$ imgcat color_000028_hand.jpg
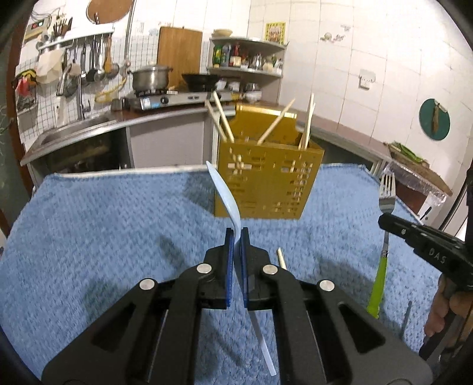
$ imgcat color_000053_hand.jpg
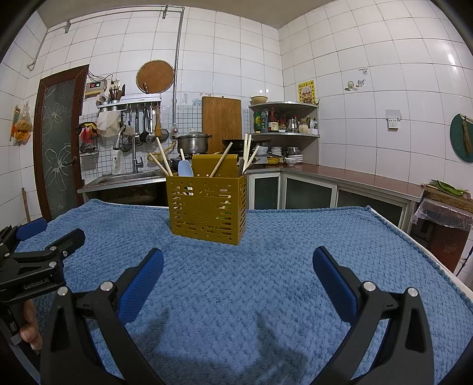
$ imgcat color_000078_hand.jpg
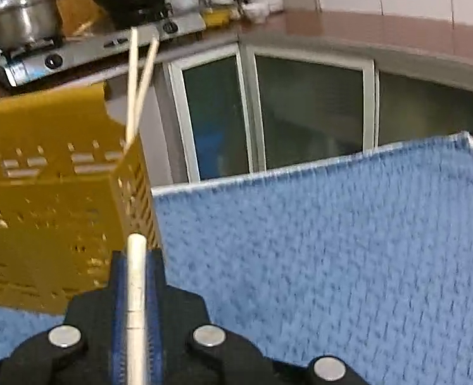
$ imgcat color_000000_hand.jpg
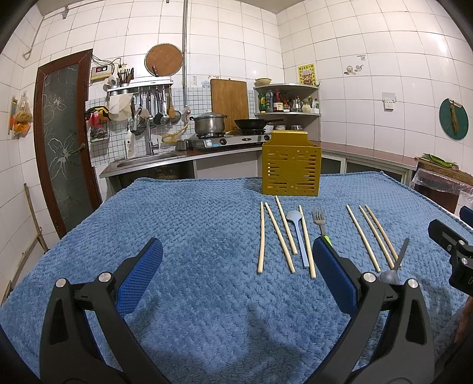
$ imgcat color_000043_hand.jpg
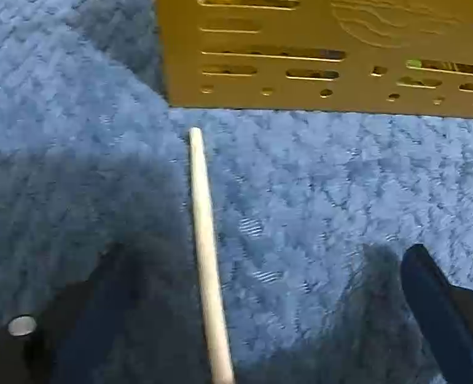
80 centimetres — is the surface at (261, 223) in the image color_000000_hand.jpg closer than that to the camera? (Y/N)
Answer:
Y
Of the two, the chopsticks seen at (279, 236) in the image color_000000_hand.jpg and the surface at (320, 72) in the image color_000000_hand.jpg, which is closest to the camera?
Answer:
the chopsticks seen at (279, 236) in the image color_000000_hand.jpg
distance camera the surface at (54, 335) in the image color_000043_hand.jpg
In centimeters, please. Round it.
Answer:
Approximately 7 centimetres.
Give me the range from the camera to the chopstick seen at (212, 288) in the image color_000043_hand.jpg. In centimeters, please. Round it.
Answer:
About 12 centimetres from the camera.
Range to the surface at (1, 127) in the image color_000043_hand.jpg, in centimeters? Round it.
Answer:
The surface at (1, 127) in the image color_000043_hand.jpg sits about 14 centimetres away.
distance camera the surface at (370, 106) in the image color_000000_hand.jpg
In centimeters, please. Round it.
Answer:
The depth is 125 centimetres.
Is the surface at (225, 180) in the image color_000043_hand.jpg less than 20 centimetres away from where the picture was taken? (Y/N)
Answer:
Y
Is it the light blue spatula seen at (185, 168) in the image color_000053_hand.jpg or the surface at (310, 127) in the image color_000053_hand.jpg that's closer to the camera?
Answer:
Pretty sure it's the light blue spatula seen at (185, 168) in the image color_000053_hand.jpg.
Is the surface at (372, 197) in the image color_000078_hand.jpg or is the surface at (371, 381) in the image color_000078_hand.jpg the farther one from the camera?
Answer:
Farther: the surface at (372, 197) in the image color_000078_hand.jpg
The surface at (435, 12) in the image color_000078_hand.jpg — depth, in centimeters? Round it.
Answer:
The depth is 125 centimetres.
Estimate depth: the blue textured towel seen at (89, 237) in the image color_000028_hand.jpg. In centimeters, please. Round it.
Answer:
Estimated at 21 centimetres.
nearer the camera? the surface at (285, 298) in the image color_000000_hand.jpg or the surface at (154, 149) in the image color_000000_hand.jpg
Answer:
The surface at (285, 298) in the image color_000000_hand.jpg, by the look of it.
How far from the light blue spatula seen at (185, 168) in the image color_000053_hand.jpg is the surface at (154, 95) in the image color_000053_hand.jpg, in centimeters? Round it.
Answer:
Straight line: 141 centimetres.
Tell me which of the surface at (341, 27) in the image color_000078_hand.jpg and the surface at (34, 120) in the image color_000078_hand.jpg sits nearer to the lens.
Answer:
The surface at (34, 120) in the image color_000078_hand.jpg, I think.
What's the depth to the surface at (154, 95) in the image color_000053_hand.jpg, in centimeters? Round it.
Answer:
It's 134 centimetres away.
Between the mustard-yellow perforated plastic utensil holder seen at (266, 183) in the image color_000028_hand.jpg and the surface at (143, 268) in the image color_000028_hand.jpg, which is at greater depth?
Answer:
The mustard-yellow perforated plastic utensil holder seen at (266, 183) in the image color_000028_hand.jpg.
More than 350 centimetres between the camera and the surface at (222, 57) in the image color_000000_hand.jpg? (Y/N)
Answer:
N
